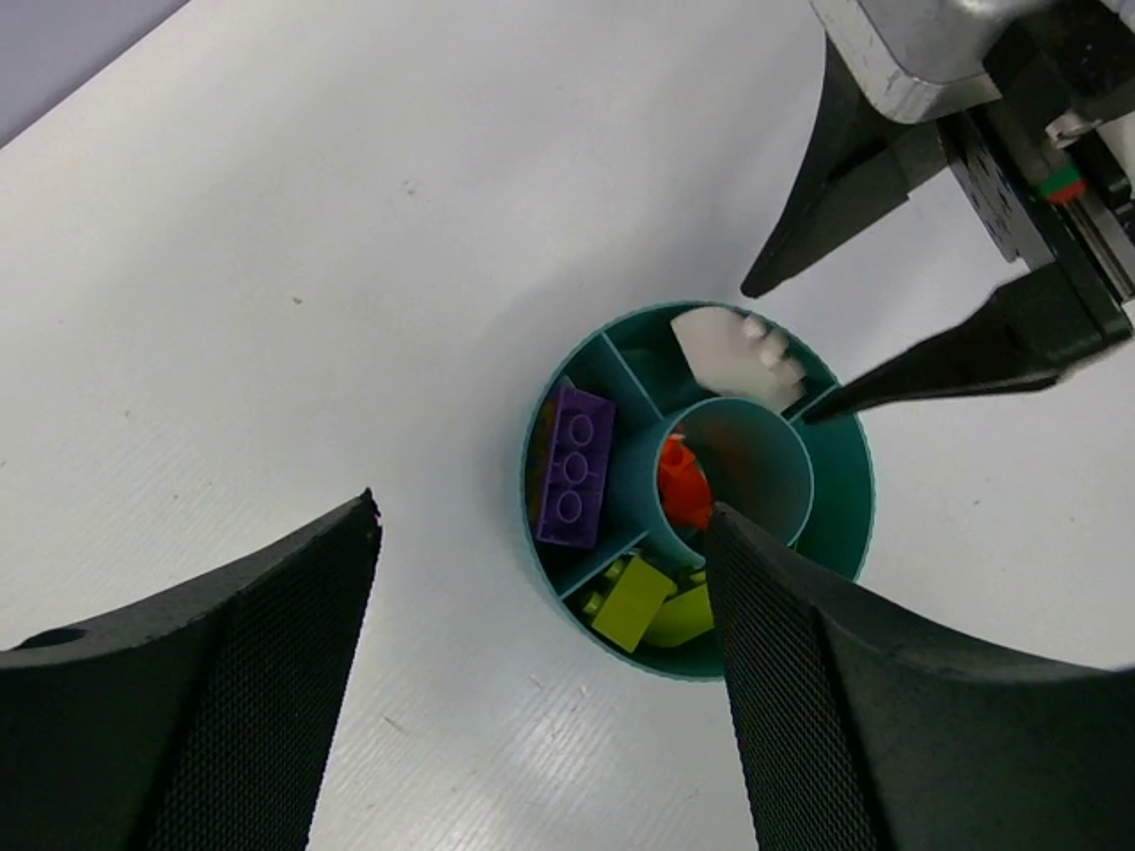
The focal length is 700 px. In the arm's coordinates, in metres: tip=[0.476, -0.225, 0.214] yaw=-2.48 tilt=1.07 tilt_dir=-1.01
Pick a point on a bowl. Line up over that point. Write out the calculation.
Bowl: at (864, 516)
Where the gripper would land: (480, 534)
Error right in the picture ≈ 0.153 m
Error up in the picture ≈ 0.008 m
Picture right, in the arm's axes = (cos(yaw), sin(yaw)) = (cos(-2.48), sin(-2.48)) = (-0.789, -0.614)
Picture up, in the arm's axes = (-sin(yaw), cos(yaw)) = (0.614, -0.789)
Move = error right * picture right + error up * picture up = 0.153 * (-0.789, -0.614) + 0.008 * (0.614, -0.789) = (-0.116, -0.100) m
Goal = tip + move = (0.476, -0.225) + (-0.116, -0.100) = (0.360, -0.325) m
Length of the move = sqrt((-0.116)^2 + (-0.100)^2) = 0.153 m
Lined up already (within 0.02 m)? 0.153 >= 0.02, so no
